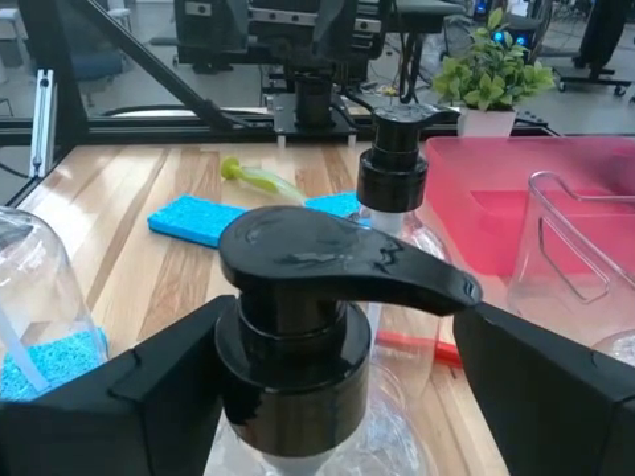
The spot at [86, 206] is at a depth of 0.49 m.
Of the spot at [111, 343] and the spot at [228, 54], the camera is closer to the spot at [111, 343].
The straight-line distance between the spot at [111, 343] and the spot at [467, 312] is 0.30 m.
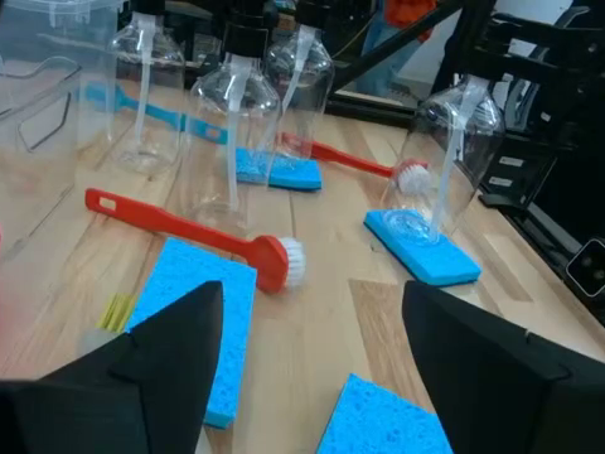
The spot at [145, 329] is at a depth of 0.07 m.
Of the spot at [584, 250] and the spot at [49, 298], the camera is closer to the spot at [49, 298].
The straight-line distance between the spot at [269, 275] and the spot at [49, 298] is 0.15 m.
